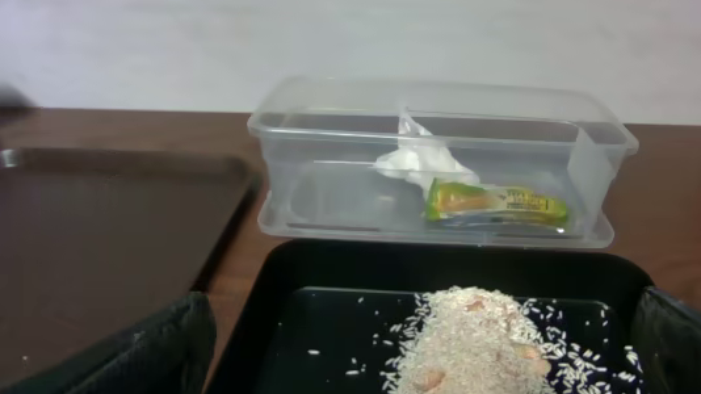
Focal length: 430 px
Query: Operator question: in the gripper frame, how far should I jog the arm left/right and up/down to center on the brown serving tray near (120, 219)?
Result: 26.8 cm to the left / 12.6 cm down.
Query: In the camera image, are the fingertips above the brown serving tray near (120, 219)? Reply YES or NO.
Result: NO.
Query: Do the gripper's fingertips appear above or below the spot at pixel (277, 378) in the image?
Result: Above.
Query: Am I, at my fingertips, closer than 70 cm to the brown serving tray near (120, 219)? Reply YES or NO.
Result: YES.
